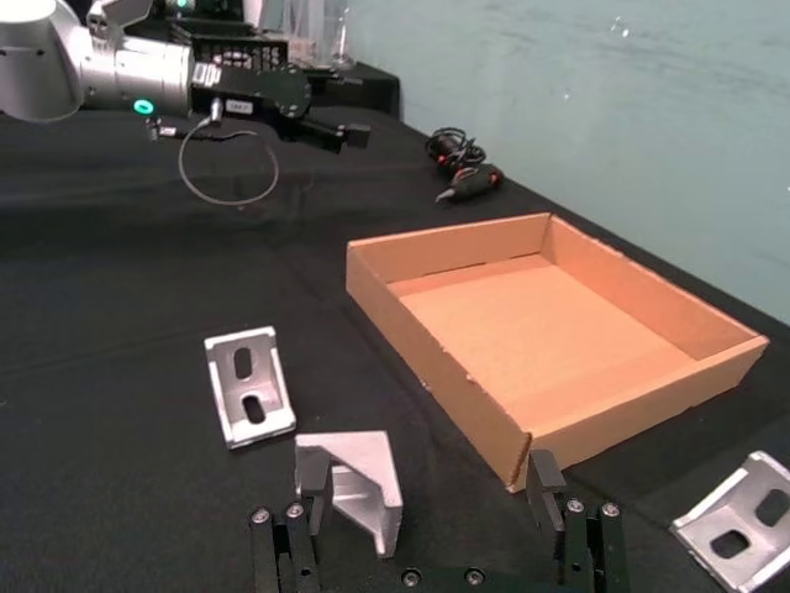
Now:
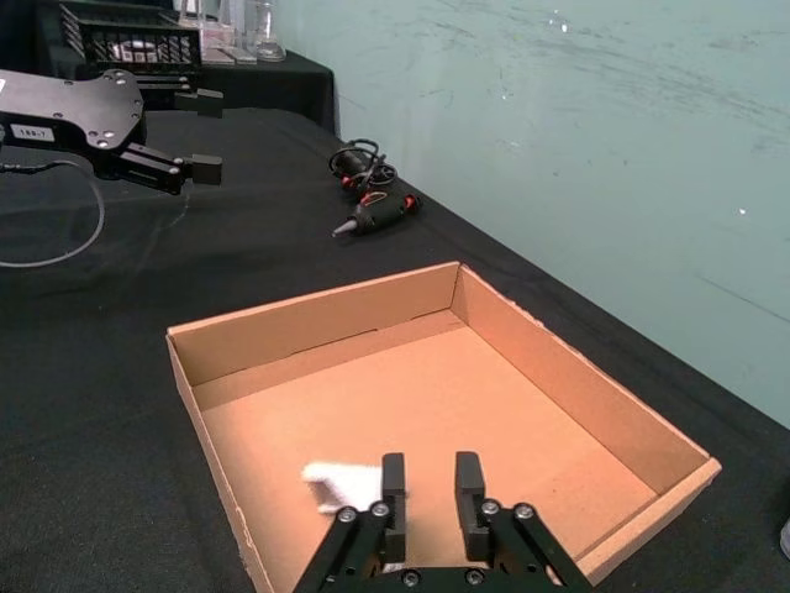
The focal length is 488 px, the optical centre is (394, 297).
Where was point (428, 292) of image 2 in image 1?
[524, 236]
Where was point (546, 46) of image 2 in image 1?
[607, 49]
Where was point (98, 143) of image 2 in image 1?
[287, 113]
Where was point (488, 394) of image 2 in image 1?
[578, 308]
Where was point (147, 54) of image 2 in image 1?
[243, 64]
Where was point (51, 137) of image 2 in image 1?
[250, 110]
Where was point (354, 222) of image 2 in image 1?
[453, 191]
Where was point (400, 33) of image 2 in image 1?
[467, 42]
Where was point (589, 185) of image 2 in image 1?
[646, 173]
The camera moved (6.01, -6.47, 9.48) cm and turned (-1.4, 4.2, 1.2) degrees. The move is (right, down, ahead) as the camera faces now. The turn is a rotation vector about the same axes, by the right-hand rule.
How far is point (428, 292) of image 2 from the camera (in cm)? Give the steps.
Same point in image 1: (524, 236)
Lens distortion: small
Without the rotation = (524, 236) rotated by (1.4, -4.2, -1.2) degrees = (485, 223)
Shift in y = 223 − 292 = -69 px
Pixels from centre = 223 − 297 = -74 px
Depth = (focal length × move down − pixels from centre × move ahead) / shift = (488 × (-6.47) − (-74) × 9.48) / (-69) = (-3157.36 − (-701.52)) / (-69) = -2455.84 / (-69) = 35.6 cm
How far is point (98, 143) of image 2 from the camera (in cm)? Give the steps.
Same point in image 1: (287, 113)
Lens distortion: small
Without the rotation = (287, 113) rotated by (1.4, -4.2, -1.2) degrees = (243, 98)
Shift in x = 243 − 98 = 145 px
Pixels from centre = 243 − 394 = -151 px
Depth = (focal length × move right − pixels from centre × move ahead) / shift = (488 × 6.01 − (-151) × 9.48) / 145 = (2932.88 − (-1431.48)) / 145 = 4364.36 / 145 = 30.1 cm
